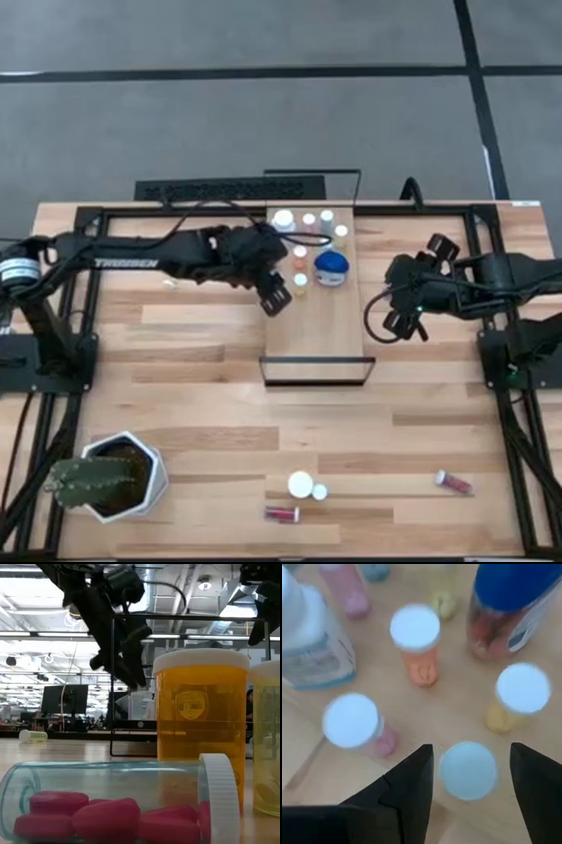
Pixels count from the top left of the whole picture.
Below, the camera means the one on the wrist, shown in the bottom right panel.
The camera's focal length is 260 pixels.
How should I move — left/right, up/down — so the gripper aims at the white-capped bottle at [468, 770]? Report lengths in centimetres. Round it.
left: 0 and down: 1
